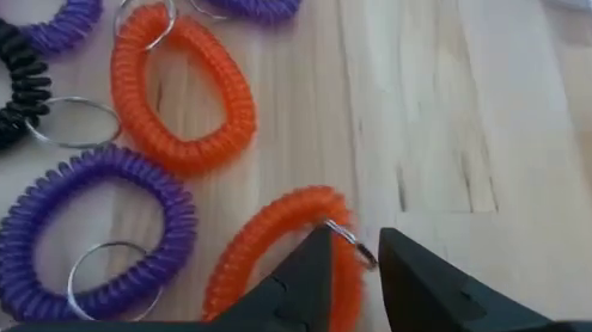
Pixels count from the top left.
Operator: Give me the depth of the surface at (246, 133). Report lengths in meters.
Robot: 0.130 m
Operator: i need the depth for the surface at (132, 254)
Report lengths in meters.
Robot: 0.116 m
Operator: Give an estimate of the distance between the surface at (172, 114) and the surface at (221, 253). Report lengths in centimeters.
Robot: 5.0 cm
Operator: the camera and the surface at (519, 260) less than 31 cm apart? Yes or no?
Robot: yes
